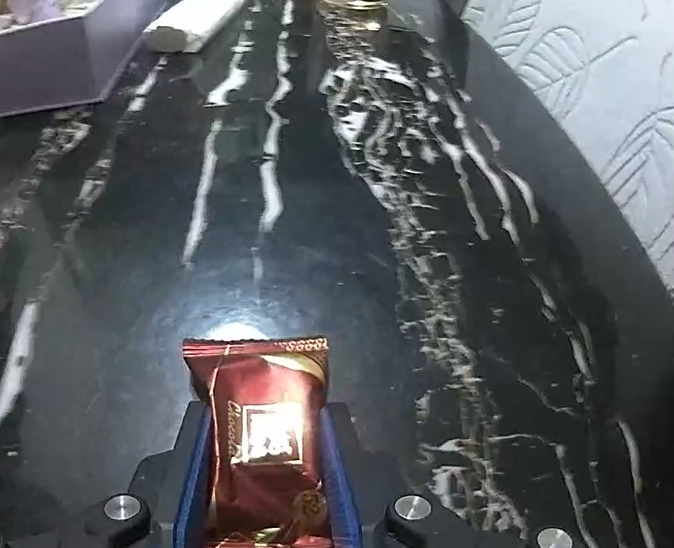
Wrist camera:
Question: Let me know the depth of point (335,156). Round it.
Answer: 22 centimeters

Question: How far off is point (209,317) from whoever took this picture? Round it.
Answer: 15 centimeters

Question: So how far away from us is point (39,400) in this picture? Round it.
Answer: 12 centimeters

Question: Does the gap between the lens and point (626,193) exceed 20 centimeters? (Y/N)
Answer: Y

Question: distance from camera to point (136,373)? Round it.
Answer: 13 centimeters

